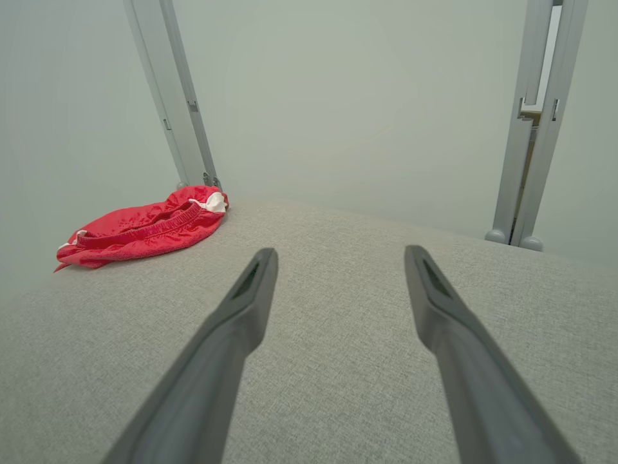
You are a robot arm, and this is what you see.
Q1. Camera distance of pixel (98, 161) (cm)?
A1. approximately 96.4 cm

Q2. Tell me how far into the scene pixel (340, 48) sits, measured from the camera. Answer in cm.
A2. approximately 70.9 cm

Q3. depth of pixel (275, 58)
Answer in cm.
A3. approximately 83.4 cm

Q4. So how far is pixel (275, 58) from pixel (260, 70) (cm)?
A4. approximately 6.7 cm

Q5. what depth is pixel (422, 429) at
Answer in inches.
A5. approximately 7.8 in

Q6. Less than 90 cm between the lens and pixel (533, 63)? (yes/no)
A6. yes

